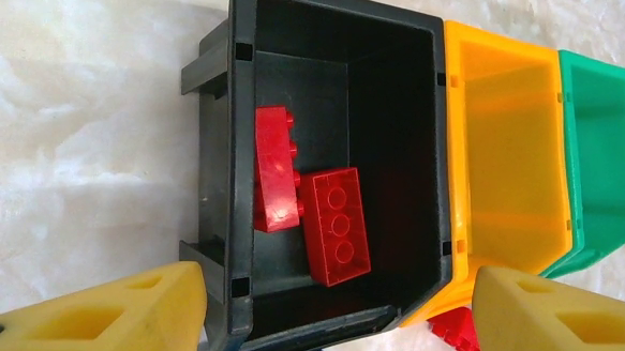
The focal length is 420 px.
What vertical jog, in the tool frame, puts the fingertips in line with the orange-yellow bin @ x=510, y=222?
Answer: Down by 12.8 centimetres
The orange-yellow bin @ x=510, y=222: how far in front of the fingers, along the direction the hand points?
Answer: About 18.6 centimetres
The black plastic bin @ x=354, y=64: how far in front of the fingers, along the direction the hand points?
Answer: About 20.1 centimetres
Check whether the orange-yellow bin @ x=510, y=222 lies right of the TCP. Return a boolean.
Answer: True
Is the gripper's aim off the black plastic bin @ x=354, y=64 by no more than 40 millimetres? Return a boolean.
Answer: True
